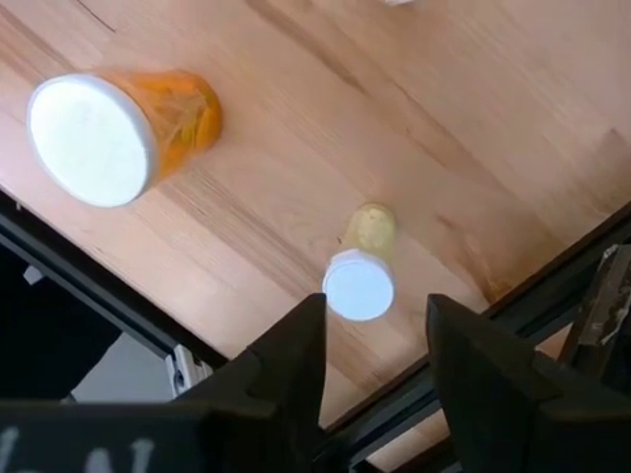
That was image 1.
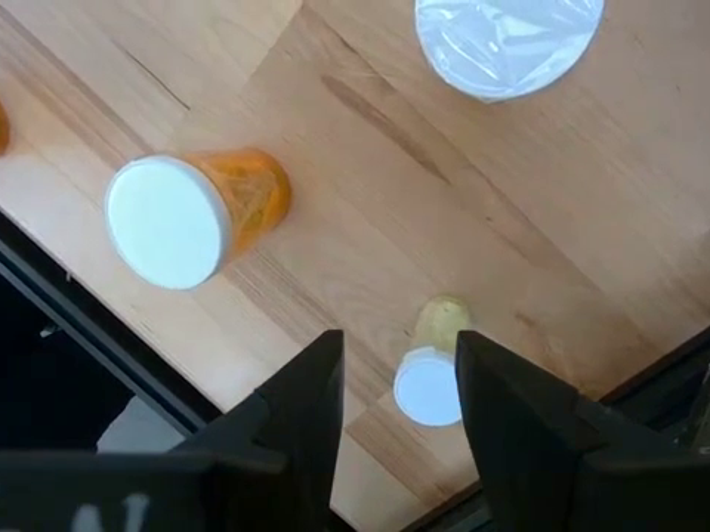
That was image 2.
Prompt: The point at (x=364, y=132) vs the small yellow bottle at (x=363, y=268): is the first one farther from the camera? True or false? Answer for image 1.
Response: true

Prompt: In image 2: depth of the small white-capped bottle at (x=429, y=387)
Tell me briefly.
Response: Looks like 15.5 centimetres.

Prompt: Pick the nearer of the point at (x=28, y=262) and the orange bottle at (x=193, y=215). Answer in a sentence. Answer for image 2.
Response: The orange bottle at (x=193, y=215) is nearer the lens.

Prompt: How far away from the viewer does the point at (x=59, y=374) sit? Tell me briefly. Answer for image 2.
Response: Depth: 67.7 centimetres.

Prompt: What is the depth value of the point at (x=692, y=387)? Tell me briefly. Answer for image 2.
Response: Looks like 18.0 centimetres.

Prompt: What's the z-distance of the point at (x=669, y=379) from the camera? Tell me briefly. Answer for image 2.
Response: 18.8 centimetres from the camera.

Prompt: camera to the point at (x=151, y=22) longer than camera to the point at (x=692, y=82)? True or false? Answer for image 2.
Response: true

